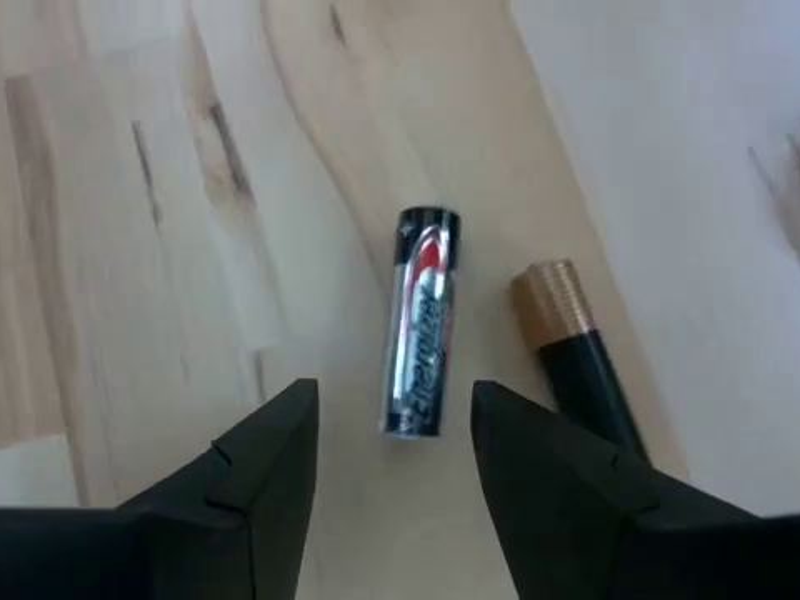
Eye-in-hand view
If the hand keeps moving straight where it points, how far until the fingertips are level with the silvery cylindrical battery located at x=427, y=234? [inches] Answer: 0.7 inches from the fingertips.
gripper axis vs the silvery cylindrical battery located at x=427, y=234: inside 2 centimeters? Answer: nope
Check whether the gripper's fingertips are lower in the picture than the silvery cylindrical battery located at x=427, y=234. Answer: Yep.
